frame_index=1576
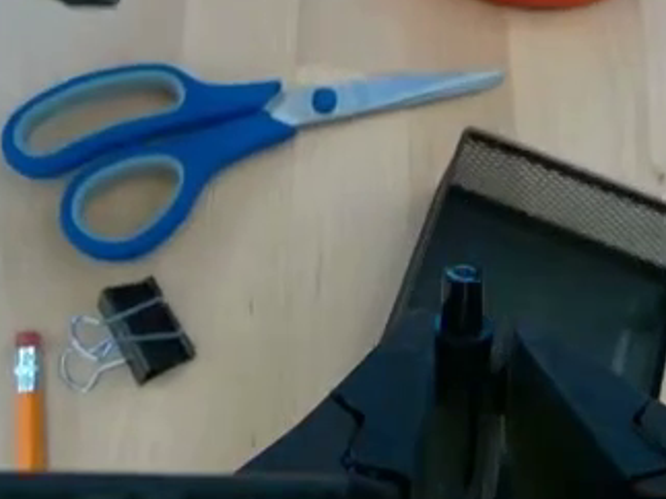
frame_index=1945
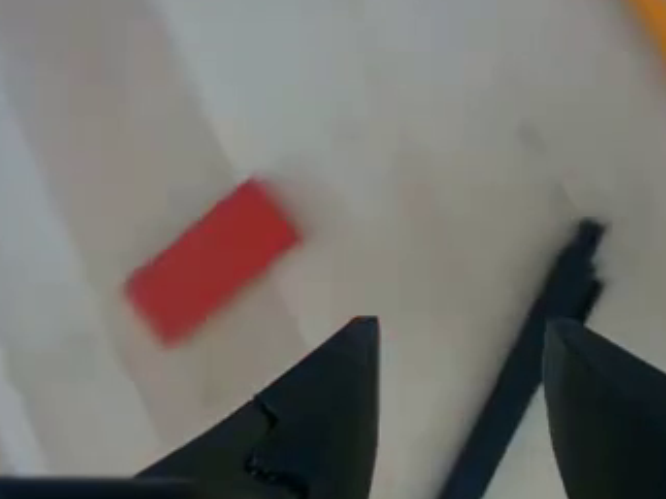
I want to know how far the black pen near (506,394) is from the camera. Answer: Its depth is about 16.2 centimeters.
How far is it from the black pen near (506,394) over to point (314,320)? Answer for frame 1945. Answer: The distance is about 5.2 centimeters.
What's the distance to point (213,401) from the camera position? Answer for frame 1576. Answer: Around 23.7 centimeters.
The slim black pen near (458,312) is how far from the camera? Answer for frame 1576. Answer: It's about 9.4 centimeters away.
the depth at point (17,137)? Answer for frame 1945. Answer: The depth is 18.6 centimeters.
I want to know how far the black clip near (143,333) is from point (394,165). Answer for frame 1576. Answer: ~11.5 centimeters
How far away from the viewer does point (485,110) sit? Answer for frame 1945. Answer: The depth is 15.9 centimeters.
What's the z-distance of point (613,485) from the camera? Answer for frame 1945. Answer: About 7.7 centimeters.
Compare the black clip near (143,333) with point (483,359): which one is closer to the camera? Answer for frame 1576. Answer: It looks like point (483,359) is nearer.
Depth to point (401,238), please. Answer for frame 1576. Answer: The depth is 26.1 centimeters.
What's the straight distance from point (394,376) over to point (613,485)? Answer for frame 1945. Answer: Somewhere around 9.6 centimeters.
